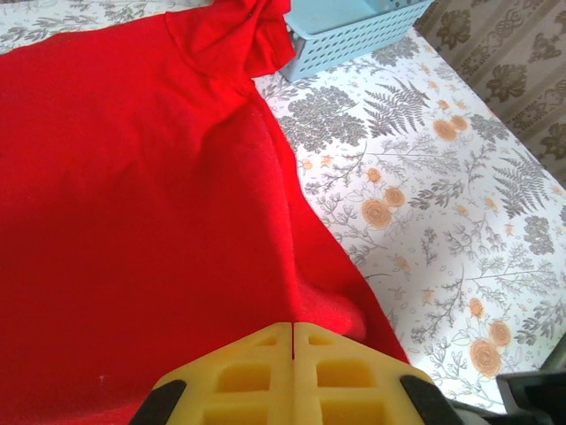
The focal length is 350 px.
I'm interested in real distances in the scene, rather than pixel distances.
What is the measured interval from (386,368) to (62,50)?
446mm

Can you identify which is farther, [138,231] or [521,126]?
[521,126]

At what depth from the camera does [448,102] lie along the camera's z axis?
1.871 feet

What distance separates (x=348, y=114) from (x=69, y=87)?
342 millimetres

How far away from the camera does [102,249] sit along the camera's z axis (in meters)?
0.306

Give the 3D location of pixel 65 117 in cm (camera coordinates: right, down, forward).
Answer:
(-22.2, -9.6, 34.3)

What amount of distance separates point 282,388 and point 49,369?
0.920 ft

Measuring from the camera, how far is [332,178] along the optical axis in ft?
1.419

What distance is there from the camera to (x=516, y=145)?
0.571 meters

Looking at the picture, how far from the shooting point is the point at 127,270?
30.2cm

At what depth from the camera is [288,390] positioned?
60 millimetres

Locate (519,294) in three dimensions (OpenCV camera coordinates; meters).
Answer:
(0.299, 0.104, 0.437)

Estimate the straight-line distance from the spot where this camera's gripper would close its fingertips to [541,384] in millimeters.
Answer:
175

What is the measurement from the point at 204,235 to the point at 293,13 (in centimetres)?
42.0

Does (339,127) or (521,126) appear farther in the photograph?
(521,126)

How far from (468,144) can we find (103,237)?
52.1 centimetres

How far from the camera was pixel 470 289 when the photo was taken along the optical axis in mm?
418

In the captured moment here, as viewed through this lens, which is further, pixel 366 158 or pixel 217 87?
pixel 366 158

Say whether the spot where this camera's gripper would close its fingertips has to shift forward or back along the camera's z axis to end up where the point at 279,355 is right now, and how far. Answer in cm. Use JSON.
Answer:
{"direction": "back", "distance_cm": 2.1}

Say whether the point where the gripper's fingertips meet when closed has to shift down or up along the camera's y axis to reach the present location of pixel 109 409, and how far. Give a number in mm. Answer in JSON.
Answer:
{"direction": "down", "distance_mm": 112}

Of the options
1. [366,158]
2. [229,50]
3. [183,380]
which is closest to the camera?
[183,380]

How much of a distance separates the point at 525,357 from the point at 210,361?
1.517 ft

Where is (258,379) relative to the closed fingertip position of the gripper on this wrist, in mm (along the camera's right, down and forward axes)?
(-8, 1, -21)

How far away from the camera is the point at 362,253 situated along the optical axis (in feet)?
1.302

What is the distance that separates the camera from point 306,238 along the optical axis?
1.220 feet

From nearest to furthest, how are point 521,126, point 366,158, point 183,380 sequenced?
1. point 183,380
2. point 366,158
3. point 521,126

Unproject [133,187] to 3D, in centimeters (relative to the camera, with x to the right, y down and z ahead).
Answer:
(-15.1, -2.5, 33.8)
